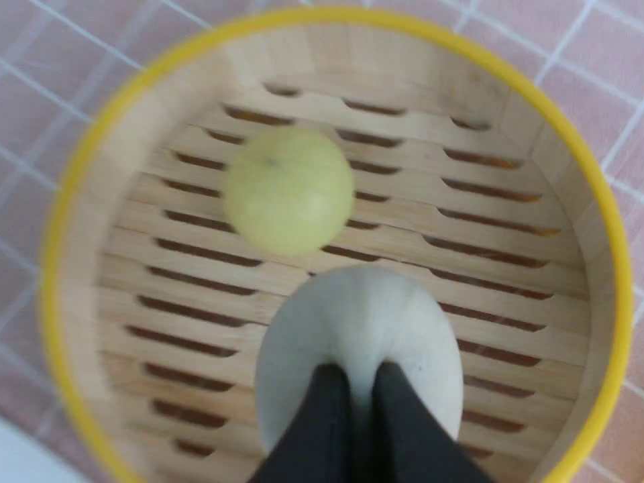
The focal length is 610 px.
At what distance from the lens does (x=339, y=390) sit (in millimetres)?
101

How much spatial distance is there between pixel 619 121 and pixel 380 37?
13.9 centimetres

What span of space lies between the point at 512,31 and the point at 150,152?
0.200 meters

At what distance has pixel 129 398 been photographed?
25.3 cm

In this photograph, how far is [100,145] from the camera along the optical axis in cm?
25.3

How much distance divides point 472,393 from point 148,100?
0.590ft

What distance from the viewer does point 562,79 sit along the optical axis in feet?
1.052

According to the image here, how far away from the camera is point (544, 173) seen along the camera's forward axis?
0.834ft

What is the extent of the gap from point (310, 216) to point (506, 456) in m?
0.118

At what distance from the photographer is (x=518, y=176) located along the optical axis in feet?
0.870

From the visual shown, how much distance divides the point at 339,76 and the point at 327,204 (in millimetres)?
78

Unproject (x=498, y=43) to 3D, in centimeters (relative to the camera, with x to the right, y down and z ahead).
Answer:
(9.5, -10.6, 32.8)

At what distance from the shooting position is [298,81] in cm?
28.9

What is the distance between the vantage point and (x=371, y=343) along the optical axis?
0.368 ft

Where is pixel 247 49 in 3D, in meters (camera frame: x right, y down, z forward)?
(-0.032, -0.084, 0.268)

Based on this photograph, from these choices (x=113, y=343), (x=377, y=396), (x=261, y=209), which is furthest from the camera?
(x=113, y=343)

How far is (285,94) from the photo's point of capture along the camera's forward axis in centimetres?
29.0

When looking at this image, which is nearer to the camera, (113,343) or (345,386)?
(345,386)

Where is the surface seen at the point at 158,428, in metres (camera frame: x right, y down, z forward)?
(-0.066, 0.076, 0.248)

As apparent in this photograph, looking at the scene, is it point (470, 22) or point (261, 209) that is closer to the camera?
point (261, 209)

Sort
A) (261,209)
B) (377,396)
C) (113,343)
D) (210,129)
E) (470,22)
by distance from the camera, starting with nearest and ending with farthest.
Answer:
(377,396) → (261,209) → (113,343) → (210,129) → (470,22)

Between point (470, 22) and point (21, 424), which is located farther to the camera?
point (470, 22)

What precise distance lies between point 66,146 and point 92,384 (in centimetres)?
14.9
